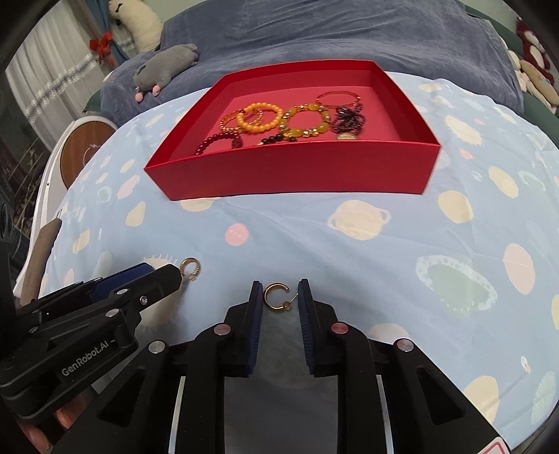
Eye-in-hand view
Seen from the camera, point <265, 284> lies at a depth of 13.7 cm.
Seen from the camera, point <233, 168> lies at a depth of 15.7 cm.
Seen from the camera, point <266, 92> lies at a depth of 30.4 cm.
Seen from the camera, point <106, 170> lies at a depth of 32.1 cm.
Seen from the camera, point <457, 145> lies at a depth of 17.0 cm.
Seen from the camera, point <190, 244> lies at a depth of 16.9 cm.
